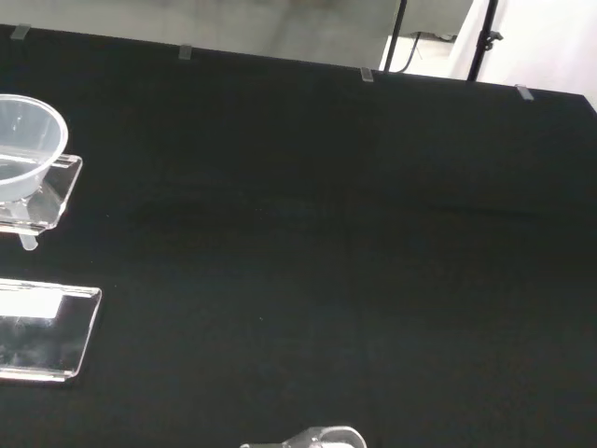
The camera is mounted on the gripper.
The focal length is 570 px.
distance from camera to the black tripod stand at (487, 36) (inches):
45.8
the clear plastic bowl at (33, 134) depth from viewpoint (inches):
16.3
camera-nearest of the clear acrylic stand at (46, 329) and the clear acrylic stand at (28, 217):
clear acrylic stand at (28, 217)
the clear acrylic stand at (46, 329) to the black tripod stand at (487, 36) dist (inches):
39.4
